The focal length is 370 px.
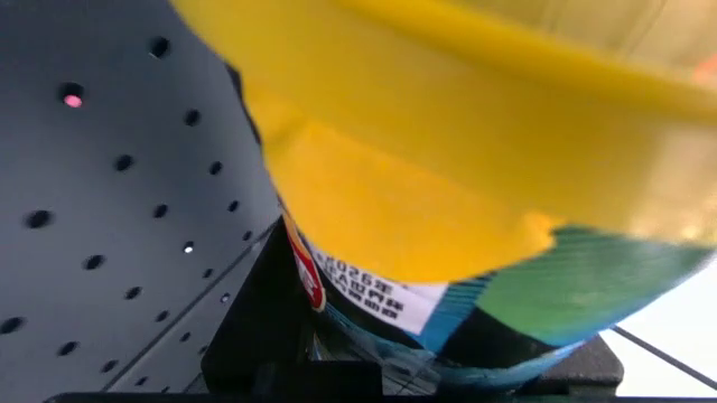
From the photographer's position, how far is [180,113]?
0.126 m

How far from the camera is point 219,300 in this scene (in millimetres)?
201

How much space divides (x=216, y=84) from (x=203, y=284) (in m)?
0.104

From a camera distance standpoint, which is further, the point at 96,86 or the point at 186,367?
the point at 186,367

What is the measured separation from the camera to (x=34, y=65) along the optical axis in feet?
0.294

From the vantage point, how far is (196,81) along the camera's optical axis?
0.405ft

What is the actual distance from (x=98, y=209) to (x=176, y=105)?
1.72 inches

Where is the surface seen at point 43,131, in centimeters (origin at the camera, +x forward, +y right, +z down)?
(9.8, -8.5, -2.0)

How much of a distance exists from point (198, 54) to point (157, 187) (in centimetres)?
5.1

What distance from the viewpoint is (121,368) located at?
0.172 metres

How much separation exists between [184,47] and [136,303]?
4.34 inches

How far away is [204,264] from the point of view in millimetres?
178

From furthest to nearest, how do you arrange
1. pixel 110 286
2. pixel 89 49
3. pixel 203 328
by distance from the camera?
pixel 203 328 > pixel 110 286 > pixel 89 49

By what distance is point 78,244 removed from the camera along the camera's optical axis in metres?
0.123

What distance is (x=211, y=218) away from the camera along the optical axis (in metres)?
0.165

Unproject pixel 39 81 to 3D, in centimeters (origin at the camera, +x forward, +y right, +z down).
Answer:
(9.2, -8.1, -3.2)

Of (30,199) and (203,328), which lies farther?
(203,328)

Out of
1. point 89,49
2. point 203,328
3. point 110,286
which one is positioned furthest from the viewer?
point 203,328

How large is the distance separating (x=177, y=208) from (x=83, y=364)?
0.261 ft

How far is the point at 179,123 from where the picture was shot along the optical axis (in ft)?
0.420

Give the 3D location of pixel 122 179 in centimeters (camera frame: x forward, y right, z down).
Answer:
(12.2, -7.9, -0.9)

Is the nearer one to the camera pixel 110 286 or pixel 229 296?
pixel 110 286
